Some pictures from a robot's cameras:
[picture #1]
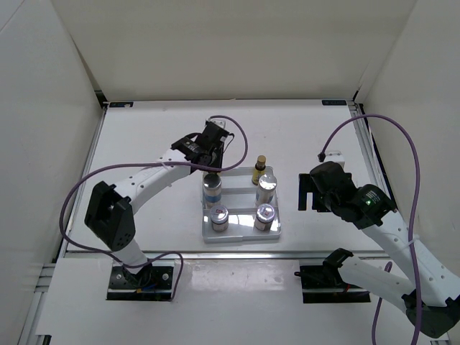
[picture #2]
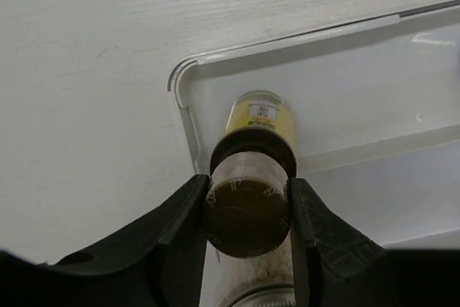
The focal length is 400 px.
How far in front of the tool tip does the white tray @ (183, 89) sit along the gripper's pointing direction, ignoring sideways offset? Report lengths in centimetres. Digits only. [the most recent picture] 9.8
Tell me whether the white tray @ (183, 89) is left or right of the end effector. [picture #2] left
